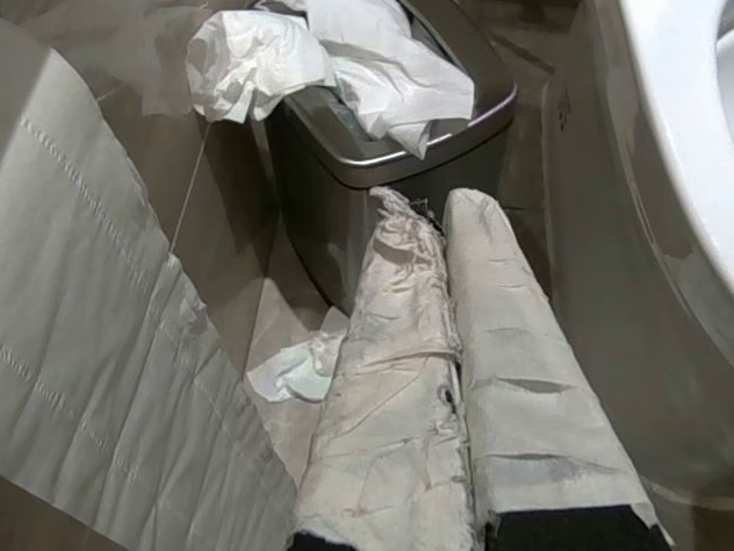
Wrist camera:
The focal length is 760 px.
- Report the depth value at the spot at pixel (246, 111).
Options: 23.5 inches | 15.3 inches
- 23.5 inches
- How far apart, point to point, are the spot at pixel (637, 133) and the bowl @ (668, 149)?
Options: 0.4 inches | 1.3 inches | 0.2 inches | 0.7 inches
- 1.3 inches
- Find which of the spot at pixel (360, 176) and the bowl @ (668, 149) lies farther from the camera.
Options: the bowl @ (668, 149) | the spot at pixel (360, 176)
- the spot at pixel (360, 176)
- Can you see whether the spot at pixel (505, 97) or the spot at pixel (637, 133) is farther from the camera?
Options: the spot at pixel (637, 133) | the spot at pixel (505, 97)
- the spot at pixel (505, 97)
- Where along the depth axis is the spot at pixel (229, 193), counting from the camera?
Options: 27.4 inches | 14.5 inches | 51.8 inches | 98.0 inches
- 27.4 inches
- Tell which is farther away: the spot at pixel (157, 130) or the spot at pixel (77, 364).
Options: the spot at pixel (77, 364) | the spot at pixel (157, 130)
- the spot at pixel (157, 130)
